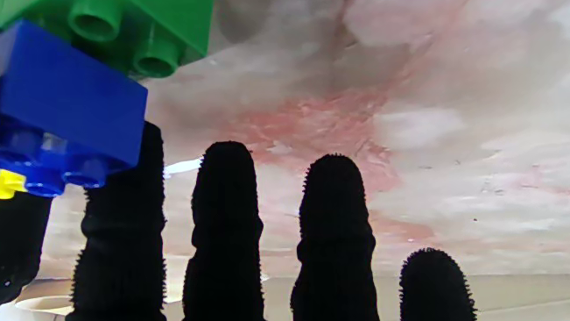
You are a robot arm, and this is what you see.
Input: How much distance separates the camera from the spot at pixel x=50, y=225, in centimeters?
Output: 35.7
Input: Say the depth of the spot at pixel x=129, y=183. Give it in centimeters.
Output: 11.7
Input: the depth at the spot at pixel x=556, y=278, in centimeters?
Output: 44.8
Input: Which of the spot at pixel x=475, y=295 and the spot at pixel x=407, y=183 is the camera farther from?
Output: spot at pixel x=475, y=295
